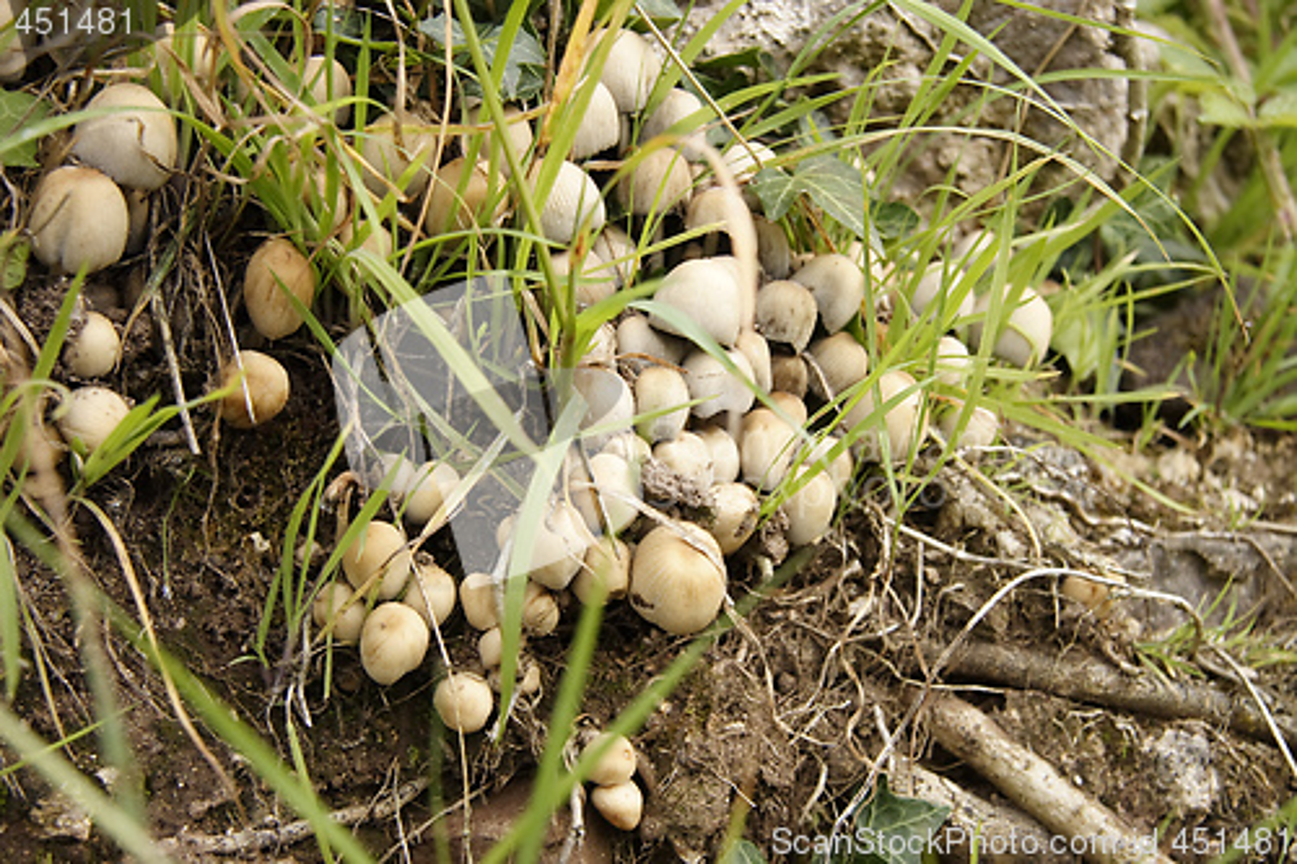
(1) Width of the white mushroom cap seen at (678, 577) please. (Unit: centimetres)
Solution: ~2.5 cm
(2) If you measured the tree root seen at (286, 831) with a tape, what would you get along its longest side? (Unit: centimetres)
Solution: ~6.8 cm
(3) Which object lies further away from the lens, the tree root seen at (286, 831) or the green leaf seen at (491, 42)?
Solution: the green leaf
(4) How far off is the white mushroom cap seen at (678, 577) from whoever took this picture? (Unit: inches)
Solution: ~15.8 in
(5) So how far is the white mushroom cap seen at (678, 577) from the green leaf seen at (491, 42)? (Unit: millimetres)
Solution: ~167 mm
